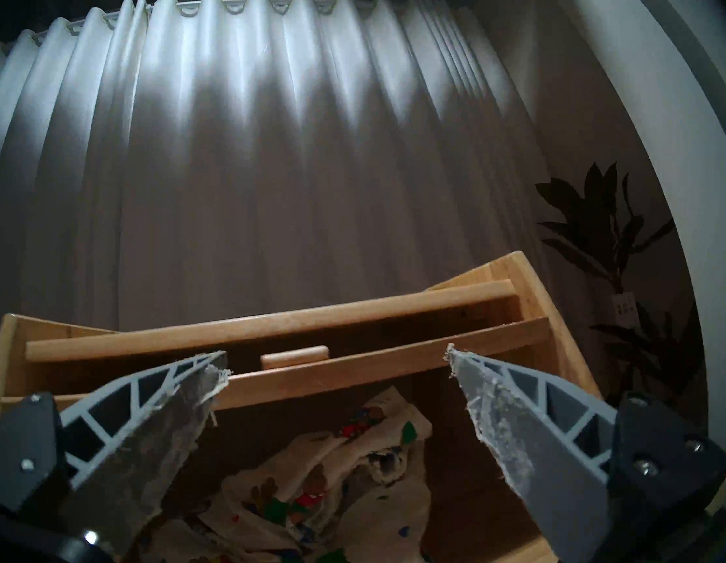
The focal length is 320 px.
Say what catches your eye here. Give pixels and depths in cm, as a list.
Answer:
- pants (316,503): 22.4 cm

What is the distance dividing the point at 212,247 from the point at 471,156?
1.114 m

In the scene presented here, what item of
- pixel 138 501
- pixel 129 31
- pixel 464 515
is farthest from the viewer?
pixel 129 31

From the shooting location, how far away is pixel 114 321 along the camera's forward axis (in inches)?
34.48

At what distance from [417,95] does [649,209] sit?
1.089 m

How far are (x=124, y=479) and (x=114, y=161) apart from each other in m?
1.333

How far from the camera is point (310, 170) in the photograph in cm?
119.8

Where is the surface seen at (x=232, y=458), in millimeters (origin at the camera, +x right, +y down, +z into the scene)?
(-136, 189, 314)

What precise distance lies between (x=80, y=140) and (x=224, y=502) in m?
1.359

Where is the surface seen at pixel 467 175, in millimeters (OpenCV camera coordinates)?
(449, -449, 1325)

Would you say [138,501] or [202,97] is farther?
[202,97]

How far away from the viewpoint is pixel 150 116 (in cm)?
106.2

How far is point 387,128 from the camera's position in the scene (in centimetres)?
130.1

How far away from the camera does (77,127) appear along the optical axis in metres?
0.955

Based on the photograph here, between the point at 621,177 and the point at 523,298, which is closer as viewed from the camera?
the point at 523,298

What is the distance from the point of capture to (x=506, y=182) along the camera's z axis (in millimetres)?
1374

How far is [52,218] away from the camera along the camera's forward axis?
861 mm

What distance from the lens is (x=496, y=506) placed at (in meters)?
0.269
